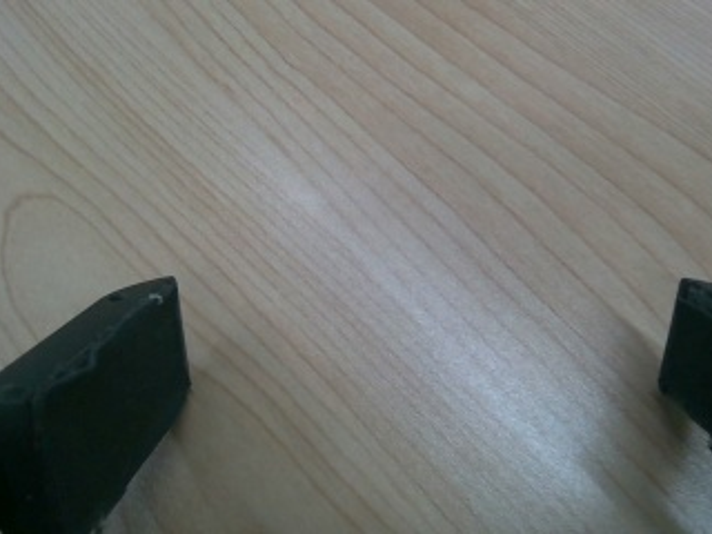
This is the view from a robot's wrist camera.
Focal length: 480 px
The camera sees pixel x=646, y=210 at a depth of 0.112m.
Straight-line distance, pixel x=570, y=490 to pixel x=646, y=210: 0.067m.
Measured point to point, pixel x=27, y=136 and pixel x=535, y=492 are 0.146m apart.
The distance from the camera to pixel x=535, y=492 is 0.087m.
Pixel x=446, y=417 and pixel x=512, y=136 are 0.073m apart.
